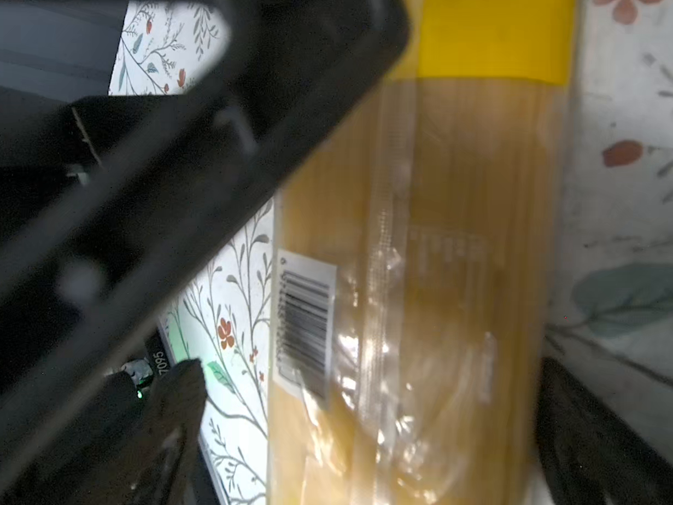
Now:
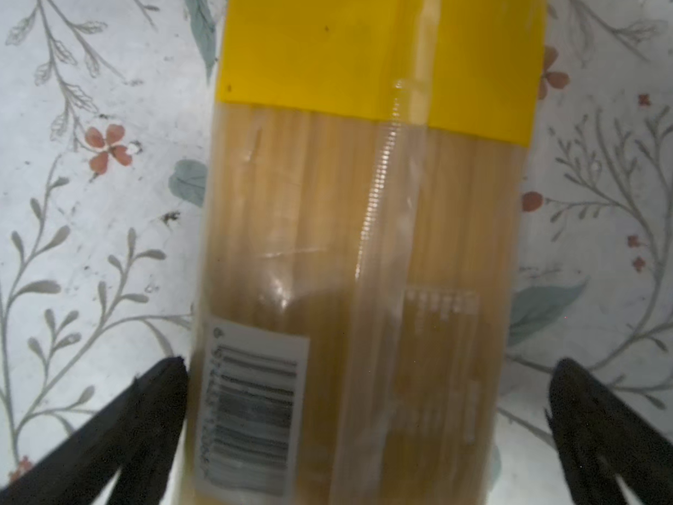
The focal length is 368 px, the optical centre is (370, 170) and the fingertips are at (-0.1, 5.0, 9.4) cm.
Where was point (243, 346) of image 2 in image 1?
[297, 270]
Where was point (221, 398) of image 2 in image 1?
[286, 311]
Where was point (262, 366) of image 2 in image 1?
[308, 287]
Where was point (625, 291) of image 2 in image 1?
out of view
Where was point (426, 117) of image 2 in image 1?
[414, 70]
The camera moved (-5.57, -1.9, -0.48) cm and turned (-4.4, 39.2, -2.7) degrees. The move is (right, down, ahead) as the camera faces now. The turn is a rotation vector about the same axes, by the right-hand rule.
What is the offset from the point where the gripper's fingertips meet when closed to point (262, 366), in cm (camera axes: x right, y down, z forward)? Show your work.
Match in image 1: (308, 287)
Lens distortion: small
Corrected for the turn = (308, 287) rotated by (4.4, -39.2, 2.7) degrees = (-51, 292)
Disparity in x = -51 - 262 = -313 px
Pixels from centre = -51 - 370 = -421 px
Depth = (focal length * move right - pixels from centre * move ahead) / disparity = (368 * (-5.57) - (-421) * (-0.48)) / (-313) = (-2049.76 - 202.08) / (-313) = -2251.84 / (-313) = 7.2 cm
Right of the camera ~ -2.1 cm
Down from the camera ~ 3.6 cm
From the fingertips = (right, down, depth) - fingertips = (-2.1, 3.6, 7.2) - (-0.1, 5.0, 9.4) = (-2.0, -1.4, -2.2) cm
Is that point where the fingertips would close? no
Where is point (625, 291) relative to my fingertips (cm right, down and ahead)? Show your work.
Match in image 1: out of view, so can't triangulate
Depth by eye ~ 10.9 cm
Right of the camera ~ 7.6 cm
Down from the camera ~ 3.4 cm
From the fingertips = (right, down, depth) - fingertips = (7.6, 3.4, 10.9) - (-0.1, 5.0, 9.4) = (7.7, -1.6, 1.5) cm
Is that point where the fingertips would close? no
